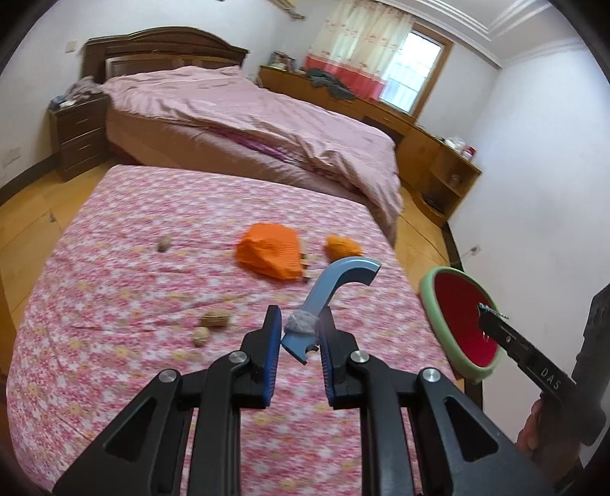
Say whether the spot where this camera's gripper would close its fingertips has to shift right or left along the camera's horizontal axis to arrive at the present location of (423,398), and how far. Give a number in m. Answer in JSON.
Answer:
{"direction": "right", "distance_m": 0.038}

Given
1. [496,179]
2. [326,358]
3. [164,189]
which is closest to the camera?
[326,358]

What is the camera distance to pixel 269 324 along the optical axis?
0.096 metres

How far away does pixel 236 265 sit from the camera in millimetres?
283

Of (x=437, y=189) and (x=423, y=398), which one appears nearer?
(x=423, y=398)

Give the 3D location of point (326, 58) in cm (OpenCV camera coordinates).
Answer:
(35.6, -280.9, 253.7)

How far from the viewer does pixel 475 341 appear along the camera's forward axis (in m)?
0.401

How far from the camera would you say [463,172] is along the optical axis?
2068 mm

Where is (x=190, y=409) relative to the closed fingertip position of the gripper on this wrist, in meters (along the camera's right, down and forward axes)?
(-0.038, 0.019, -0.070)

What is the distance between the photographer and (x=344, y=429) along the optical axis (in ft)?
0.582

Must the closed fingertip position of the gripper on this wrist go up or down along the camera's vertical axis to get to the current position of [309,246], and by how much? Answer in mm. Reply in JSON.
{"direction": "up", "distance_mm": 43}

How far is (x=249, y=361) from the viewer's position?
7.4cm

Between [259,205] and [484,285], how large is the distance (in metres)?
1.559

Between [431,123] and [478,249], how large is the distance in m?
2.179

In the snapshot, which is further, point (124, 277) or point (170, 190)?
point (170, 190)

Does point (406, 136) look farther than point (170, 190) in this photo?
Yes

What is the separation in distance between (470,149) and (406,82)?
58.19 inches

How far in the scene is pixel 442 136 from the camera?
259.5cm

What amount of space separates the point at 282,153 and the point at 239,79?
6.120 ft

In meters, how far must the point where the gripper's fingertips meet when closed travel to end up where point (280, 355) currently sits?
0.114

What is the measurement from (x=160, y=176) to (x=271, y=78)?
3.321 metres

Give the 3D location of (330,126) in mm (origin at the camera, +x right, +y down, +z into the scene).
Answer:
(190, -840, 1404)

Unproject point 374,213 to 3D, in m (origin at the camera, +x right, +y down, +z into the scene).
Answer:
(0.263, -0.140, 0.822)

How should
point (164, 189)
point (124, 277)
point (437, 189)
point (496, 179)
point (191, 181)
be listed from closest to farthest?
1. point (124, 277)
2. point (164, 189)
3. point (191, 181)
4. point (496, 179)
5. point (437, 189)

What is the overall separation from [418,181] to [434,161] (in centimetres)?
35.6

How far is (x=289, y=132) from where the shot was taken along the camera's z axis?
2.842 feet

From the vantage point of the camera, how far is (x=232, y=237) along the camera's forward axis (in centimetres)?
31.5
